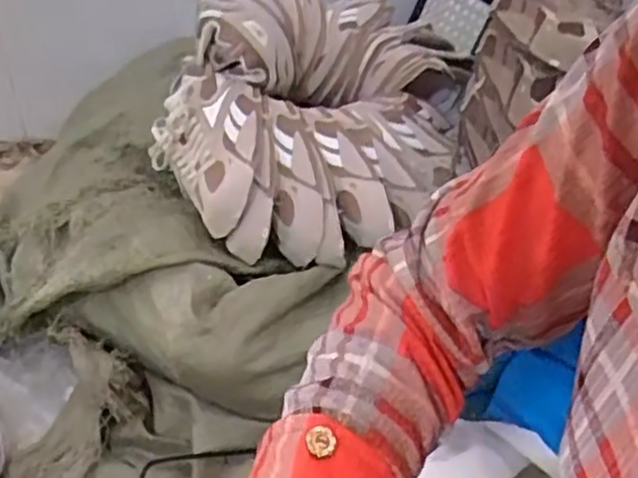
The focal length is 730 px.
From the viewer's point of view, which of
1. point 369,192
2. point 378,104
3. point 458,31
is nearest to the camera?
point 369,192

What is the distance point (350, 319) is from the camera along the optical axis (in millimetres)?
342

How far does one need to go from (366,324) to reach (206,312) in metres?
0.484

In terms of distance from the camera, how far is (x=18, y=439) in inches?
34.36

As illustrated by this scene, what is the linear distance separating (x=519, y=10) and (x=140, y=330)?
575 mm

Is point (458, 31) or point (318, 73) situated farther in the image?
point (458, 31)

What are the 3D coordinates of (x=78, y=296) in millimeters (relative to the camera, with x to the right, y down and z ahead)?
(-293, 70, 879)

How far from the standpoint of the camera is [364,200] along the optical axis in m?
0.885

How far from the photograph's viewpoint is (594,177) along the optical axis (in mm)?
261

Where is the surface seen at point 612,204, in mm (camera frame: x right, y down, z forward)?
(104, -12, 260)

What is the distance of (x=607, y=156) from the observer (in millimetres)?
255

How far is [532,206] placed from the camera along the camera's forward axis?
0.283m

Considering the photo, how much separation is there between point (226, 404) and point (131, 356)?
0.162m

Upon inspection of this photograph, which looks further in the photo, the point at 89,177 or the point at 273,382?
the point at 89,177

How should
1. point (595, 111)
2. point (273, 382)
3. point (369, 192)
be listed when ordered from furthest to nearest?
point (369, 192) → point (273, 382) → point (595, 111)

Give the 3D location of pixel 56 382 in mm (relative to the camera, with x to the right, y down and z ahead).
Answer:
(-330, 181, 911)

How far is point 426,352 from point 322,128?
631 mm

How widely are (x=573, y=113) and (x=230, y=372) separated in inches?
22.86

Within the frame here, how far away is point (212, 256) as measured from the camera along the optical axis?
0.850 metres

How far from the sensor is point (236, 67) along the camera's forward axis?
0.948 metres

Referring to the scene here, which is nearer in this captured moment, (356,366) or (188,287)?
(356,366)

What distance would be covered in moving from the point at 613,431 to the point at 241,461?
0.681m

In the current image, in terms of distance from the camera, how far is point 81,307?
34.95 inches
